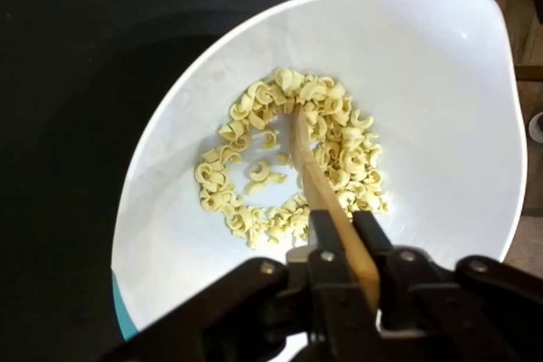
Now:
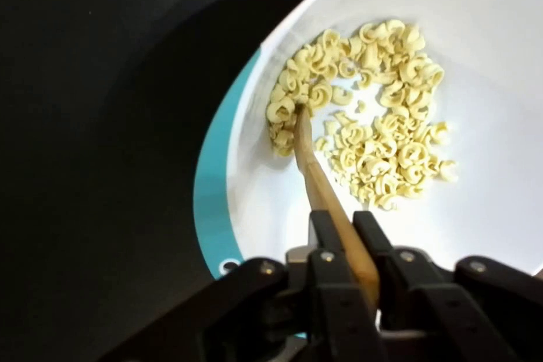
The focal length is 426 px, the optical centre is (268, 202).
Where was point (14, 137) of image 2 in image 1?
[7, 173]
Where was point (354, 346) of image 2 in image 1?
on the gripper
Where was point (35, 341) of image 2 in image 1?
out of view
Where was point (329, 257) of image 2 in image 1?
on the gripper
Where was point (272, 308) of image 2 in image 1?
on the gripper
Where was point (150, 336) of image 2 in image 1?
on the gripper
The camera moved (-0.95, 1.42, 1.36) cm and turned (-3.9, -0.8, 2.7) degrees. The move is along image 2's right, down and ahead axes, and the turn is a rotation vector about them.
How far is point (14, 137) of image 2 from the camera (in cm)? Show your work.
In image 1: (7, 173)
Lens distortion: small
Corrected for the turn = (7, 173) rotated by (3.9, 0.8, -2.7) degrees = (12, 156)
Shift in y = 156 - 137 = 19 px
Pixels from centre = 156 - 202 = -46 px
Depth = (focal length * move down - pixels from centre * move ahead) / shift = (426 * 1.42 - (-46) * 1.36) / 19 = (604.92 - (-62.56)) / 19 = 667.48 / 19 = 35.1 cm
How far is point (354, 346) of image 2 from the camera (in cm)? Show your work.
In image 1: it moves with the camera, so can't triangulate
Depth by eye: about 8.3 cm
